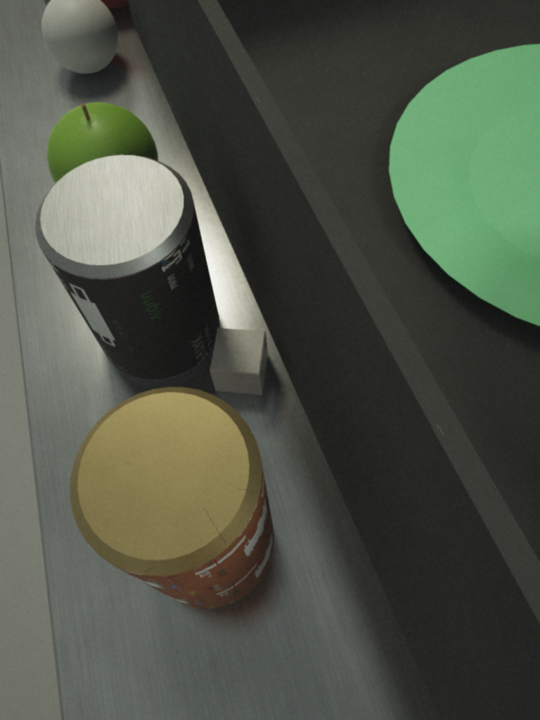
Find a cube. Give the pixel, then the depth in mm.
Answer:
[239,361], 323 mm

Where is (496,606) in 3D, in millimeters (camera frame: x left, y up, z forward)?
(-58, -63, 150)

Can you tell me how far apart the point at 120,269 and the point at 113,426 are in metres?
0.080

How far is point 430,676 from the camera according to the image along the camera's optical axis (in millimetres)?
255

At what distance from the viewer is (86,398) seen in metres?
0.347

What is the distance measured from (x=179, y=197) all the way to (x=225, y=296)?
0.112m

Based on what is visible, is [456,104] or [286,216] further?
[456,104]

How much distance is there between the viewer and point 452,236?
37.3 centimetres

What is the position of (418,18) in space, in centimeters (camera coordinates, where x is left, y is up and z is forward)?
(-12.5, 28.8, 49.6)

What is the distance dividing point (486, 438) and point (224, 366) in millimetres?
149

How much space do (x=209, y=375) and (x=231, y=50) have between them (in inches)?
7.11

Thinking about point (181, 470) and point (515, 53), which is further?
point (515, 53)

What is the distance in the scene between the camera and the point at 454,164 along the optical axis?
40.8 centimetres

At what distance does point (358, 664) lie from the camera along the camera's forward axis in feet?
0.907

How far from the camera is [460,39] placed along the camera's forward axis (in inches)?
18.94

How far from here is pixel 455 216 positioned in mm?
382

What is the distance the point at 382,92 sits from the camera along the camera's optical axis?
1.495 ft
